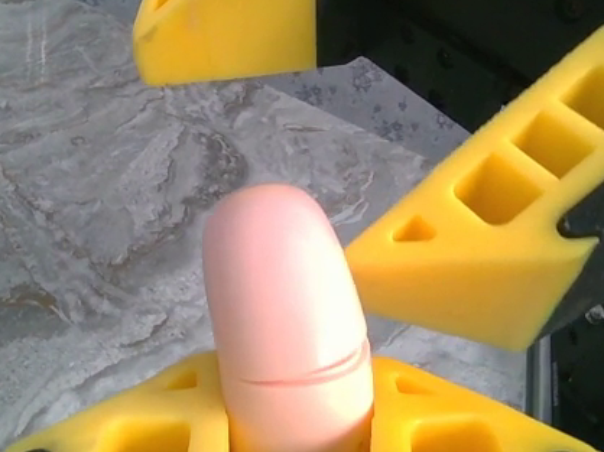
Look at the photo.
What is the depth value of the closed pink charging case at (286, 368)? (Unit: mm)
67 mm
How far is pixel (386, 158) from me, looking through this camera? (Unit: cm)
64.1 cm
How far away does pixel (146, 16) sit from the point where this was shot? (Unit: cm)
13.7 cm
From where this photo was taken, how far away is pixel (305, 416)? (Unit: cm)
6.7 cm
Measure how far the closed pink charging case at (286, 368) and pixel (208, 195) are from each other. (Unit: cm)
45.3 cm
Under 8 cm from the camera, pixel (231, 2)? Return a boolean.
false
